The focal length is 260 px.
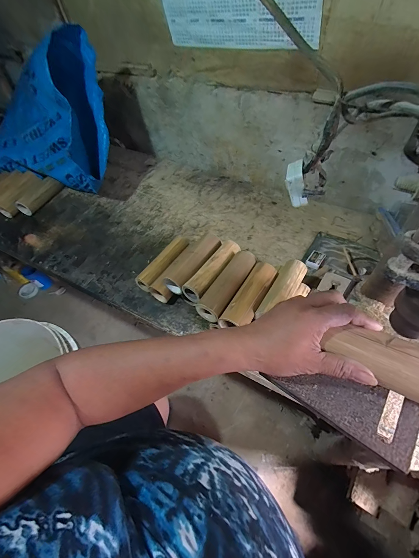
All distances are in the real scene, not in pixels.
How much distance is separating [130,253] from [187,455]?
57.3 cm

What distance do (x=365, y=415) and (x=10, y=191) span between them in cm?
115.5

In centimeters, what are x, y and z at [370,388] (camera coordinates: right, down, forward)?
(18.0, 12.3, 28.5)

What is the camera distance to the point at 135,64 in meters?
0.938

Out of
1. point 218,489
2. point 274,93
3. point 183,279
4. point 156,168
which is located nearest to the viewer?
point 218,489

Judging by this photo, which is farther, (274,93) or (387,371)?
(274,93)

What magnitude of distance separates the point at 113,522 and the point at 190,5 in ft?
3.574

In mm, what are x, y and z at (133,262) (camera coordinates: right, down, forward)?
(-225, -49, 752)

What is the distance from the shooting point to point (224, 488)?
305 mm

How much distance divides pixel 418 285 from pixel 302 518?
975 mm

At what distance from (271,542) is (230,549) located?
0.056 meters

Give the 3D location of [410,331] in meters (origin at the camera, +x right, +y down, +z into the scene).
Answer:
(0.175, 0.045, 0.221)

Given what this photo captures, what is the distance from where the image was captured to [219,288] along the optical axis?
543 millimetres

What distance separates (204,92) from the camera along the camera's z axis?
85.5 centimetres

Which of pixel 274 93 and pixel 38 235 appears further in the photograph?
pixel 38 235

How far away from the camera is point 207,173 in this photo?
1075 mm

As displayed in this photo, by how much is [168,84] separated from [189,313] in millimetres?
835

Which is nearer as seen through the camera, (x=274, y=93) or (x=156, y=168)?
(x=274, y=93)

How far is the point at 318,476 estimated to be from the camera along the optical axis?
2.772 feet

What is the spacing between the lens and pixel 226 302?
536mm

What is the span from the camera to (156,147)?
1.115 meters

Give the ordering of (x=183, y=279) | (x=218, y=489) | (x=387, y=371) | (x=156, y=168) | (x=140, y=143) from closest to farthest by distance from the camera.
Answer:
(x=387, y=371) → (x=218, y=489) → (x=183, y=279) → (x=156, y=168) → (x=140, y=143)

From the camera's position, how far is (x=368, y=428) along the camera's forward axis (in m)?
0.260
